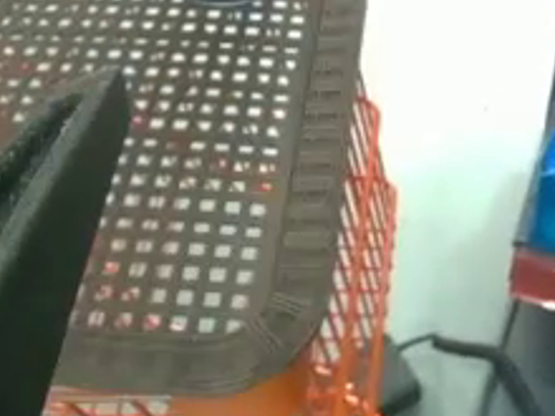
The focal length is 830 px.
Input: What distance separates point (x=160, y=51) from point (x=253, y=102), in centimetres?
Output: 6.2 centimetres.
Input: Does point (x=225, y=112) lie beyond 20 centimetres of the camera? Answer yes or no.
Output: Yes.
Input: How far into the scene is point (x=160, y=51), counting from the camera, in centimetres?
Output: 41.9 centimetres.
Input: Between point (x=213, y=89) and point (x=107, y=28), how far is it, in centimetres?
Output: 7.9 centimetres.
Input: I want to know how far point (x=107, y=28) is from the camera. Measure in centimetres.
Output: 43.6 centimetres.
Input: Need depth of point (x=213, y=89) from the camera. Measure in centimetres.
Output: 39.7 centimetres.
